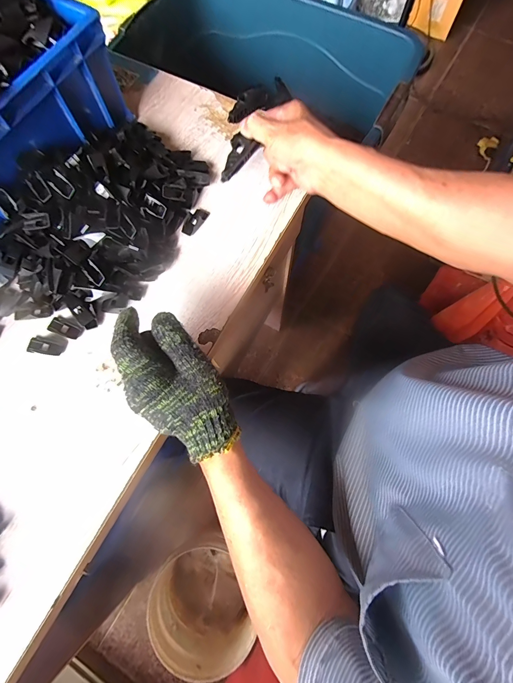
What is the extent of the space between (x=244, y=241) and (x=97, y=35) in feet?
0.960

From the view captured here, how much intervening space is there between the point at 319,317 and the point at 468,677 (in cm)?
105.1

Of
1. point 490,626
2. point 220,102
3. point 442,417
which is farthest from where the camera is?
point 220,102

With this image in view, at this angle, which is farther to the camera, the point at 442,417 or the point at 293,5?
the point at 293,5

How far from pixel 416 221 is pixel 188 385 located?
0.915 ft

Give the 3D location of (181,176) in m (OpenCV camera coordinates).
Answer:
(-0.099, -0.220, 0.417)

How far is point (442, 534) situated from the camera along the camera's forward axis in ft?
0.765

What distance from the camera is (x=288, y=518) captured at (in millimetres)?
335

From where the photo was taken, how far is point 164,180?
0.411 m

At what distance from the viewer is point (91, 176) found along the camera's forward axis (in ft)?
1.239

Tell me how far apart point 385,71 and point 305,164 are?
0.530 metres

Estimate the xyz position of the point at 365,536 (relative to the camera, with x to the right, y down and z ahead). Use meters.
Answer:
(0.118, 0.210, 0.340)

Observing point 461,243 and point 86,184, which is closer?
point 461,243

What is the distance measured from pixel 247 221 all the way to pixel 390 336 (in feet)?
2.953

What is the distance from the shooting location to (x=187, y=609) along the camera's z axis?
0.874m

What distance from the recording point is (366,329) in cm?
116.8

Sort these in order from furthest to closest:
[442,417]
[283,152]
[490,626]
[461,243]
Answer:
[283,152]
[461,243]
[442,417]
[490,626]

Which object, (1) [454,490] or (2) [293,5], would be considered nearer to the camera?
(1) [454,490]

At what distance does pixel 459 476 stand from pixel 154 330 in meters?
0.280

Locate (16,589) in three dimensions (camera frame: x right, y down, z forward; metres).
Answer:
(-0.235, 0.243, 0.307)

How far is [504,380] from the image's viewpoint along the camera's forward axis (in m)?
0.266

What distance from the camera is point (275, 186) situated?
15.80 inches

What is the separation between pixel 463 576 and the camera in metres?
0.201
